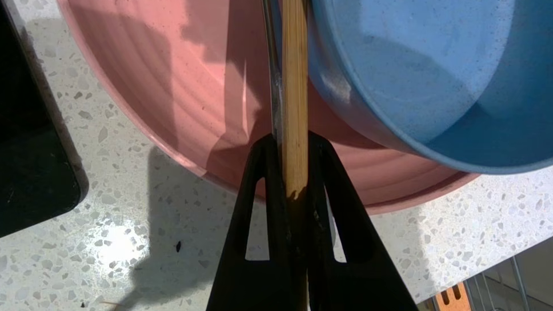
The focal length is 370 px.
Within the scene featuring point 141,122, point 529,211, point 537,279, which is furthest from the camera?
point 537,279

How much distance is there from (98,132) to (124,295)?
0.065 meters

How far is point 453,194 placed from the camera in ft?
0.571

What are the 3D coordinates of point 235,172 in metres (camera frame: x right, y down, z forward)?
(-0.015, 0.006, 0.133)

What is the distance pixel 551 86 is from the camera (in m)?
0.140

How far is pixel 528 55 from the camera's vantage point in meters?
0.151

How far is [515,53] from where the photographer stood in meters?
0.154

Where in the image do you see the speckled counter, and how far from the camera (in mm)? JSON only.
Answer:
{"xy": [116, 242], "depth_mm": 140}

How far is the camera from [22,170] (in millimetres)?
125

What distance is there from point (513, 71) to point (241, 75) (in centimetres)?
10.8

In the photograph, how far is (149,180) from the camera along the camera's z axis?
142 mm

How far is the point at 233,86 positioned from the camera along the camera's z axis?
0.144 meters

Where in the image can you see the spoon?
[271,47]

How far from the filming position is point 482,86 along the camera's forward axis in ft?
0.517

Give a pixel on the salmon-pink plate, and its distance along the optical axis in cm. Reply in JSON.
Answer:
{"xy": [173, 59], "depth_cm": 13.8}

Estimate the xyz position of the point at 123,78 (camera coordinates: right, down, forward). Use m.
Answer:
(-0.050, -0.025, 0.117)

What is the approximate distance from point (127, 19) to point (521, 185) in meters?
0.189

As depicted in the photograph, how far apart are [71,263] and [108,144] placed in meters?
0.048

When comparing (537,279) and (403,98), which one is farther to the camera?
(537,279)

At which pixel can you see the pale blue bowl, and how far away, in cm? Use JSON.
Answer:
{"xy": [458, 52], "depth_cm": 15.7}

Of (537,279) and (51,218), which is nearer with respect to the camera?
(51,218)
